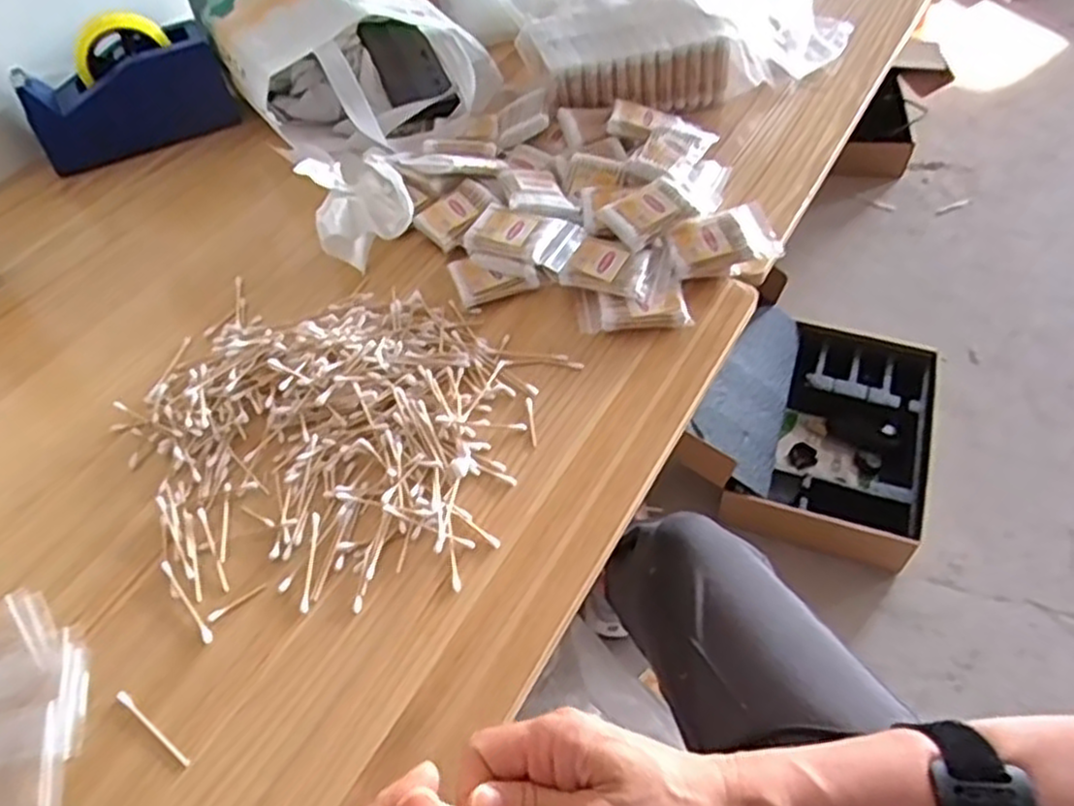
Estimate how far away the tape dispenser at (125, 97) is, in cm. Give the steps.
Edge pixels: (27, 124), (220, 64)
Physical span ≈ 21.7 cm
Span in the image = √((220 − 27)² + (124 − 64)²) = 202 px
Focal length ≈ 770 px
Distance from the camera = focal length × physical span ÷ span in the image = 770 × 21.7 ÷ 202 = 82.7 cm
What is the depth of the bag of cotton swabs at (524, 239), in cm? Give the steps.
Edge pixels: (466, 231), (573, 255)
Physical span ≈ 9.8 cm
Span in the image = √((573 − 466)² + (255 − 231)²) = 110 px
Distance from the camera = focal length × physical span ÷ span in the image = 770 × 9.8 ÷ 110 = 68.6 cm
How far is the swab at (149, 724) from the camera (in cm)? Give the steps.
Edge pixels: (117, 692), (190, 765)
Physical span ≈ 6.4 cm
Span in the image = √((190 − 117)² + (765 − 692)²) = 103 px
Distance from the camera = focal length × physical span ÷ span in the image = 770 × 6.4 ÷ 103 = 47.8 cm
